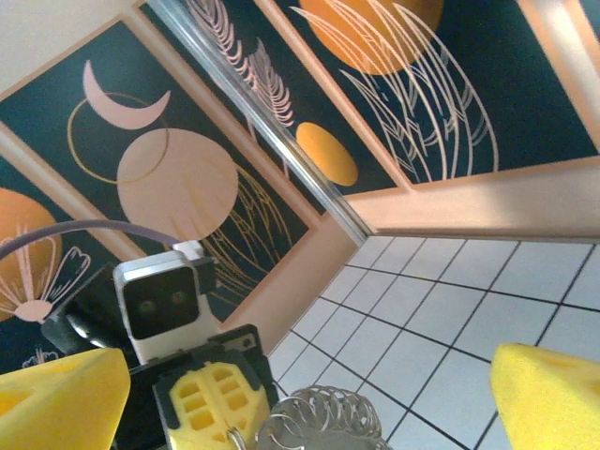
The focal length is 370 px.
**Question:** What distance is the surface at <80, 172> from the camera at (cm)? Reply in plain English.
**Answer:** In camera coordinates, the surface at <80, 172> has a depth of 73.0 cm.

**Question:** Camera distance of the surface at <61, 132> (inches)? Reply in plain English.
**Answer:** The surface at <61, 132> lies at roughly 28.2 in from the camera.

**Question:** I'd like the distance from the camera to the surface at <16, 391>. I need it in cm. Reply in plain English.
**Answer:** In this image, the depth of the surface at <16, 391> is roughly 7.1 cm.

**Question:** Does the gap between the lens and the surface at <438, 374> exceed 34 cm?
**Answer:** Yes.

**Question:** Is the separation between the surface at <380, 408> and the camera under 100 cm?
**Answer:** Yes.

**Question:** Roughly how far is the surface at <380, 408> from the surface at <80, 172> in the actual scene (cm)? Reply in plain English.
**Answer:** The distance separating the surface at <380, 408> and the surface at <80, 172> is roughly 69.0 cm.

